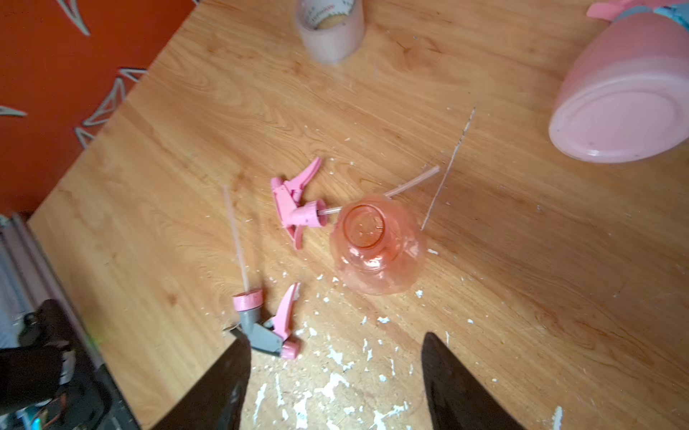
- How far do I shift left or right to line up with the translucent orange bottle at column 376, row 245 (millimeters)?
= right by 24
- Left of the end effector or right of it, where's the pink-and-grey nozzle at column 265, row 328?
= left
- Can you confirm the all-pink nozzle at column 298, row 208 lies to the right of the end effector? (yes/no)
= No
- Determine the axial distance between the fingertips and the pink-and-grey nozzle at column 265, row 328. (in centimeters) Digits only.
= 11.7
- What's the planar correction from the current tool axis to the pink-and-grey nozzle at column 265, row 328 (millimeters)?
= left by 80, then down by 136
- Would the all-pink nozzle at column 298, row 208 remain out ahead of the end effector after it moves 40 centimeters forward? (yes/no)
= No
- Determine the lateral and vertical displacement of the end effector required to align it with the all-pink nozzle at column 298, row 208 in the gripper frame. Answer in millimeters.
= left by 49, then down by 39
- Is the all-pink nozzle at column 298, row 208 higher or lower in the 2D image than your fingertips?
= Higher
